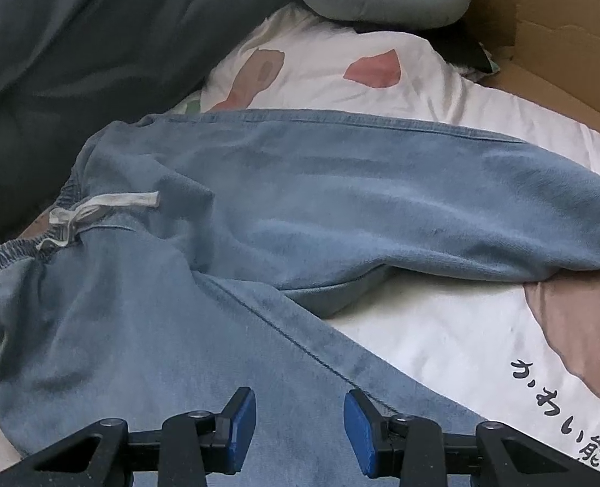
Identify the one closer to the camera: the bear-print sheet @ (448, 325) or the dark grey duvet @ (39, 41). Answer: The bear-print sheet.
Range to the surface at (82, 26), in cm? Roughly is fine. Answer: 48 centimetres.
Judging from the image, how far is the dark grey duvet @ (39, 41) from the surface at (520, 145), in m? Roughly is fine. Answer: 0.65 metres.
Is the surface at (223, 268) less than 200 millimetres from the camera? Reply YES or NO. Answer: NO.
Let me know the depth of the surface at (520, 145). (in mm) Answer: 355 millimetres.
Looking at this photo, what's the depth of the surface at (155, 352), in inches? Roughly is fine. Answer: 11 inches.
